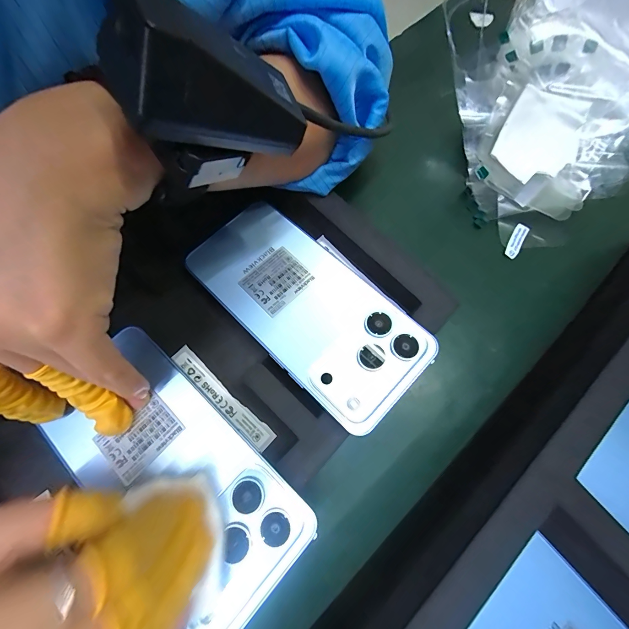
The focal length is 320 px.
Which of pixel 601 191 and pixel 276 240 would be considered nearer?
pixel 276 240

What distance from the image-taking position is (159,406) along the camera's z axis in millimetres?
184

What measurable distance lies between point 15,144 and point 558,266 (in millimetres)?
335

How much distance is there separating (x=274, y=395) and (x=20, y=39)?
19.5 cm

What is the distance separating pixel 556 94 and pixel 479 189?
2.95 inches

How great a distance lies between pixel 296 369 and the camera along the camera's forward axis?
187 millimetres

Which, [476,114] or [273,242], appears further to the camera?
[476,114]

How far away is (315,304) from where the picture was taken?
204 millimetres

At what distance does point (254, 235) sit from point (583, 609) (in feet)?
0.88

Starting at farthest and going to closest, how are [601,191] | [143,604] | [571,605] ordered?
[601,191], [571,605], [143,604]

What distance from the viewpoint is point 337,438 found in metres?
0.18

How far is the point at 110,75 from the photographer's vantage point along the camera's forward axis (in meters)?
0.10

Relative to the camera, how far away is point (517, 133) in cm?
27.2

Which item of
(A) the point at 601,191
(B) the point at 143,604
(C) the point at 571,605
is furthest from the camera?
(A) the point at 601,191

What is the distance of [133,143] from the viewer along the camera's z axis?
12.2cm

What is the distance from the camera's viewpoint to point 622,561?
0.490 feet

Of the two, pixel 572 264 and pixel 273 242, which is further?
pixel 572 264

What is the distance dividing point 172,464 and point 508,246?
287 millimetres

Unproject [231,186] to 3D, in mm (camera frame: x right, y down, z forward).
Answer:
(-47, -72, 181)

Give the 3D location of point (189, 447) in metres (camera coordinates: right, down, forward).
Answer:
(-0.068, 0.072, 0.175)

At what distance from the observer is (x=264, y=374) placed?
190mm

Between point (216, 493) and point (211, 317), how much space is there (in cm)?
10.6

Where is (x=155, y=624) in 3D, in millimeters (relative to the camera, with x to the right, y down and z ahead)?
(-57, 111, 116)
